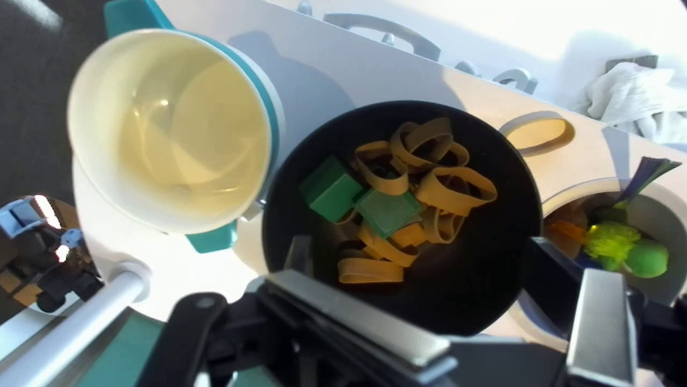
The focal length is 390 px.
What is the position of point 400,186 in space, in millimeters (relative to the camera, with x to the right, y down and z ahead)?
(35, -6, 249)

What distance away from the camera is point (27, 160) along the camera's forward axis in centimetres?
157.7

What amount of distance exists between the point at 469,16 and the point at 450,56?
7.1cm

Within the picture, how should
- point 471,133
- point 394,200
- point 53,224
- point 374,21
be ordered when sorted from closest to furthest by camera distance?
point 471,133 → point 394,200 → point 374,21 → point 53,224

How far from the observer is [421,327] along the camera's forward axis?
0.895 feet

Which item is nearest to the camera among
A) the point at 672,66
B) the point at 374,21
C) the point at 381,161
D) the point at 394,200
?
the point at 394,200

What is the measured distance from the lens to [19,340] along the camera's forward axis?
4.420ft

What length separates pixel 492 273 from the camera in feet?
0.870

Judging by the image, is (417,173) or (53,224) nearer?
(417,173)

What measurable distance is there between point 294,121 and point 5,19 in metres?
1.742

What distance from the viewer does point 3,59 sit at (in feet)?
4.830

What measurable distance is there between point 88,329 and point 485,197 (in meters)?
0.306

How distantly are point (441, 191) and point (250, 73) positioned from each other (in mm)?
137

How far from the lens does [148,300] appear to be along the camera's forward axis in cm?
37.1

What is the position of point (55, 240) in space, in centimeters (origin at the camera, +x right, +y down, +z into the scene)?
(-93.8, 14.6, 127.6)

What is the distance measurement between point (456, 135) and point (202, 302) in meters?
0.189

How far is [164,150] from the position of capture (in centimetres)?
29.7

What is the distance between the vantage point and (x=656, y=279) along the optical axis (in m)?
0.356

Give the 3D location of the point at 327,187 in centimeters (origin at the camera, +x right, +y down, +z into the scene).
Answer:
(-1.2, -0.5, 26.0)

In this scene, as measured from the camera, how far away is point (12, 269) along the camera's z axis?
1303mm

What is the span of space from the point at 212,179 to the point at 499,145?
8.09 inches

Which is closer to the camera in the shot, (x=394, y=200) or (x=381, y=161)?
(x=394, y=200)
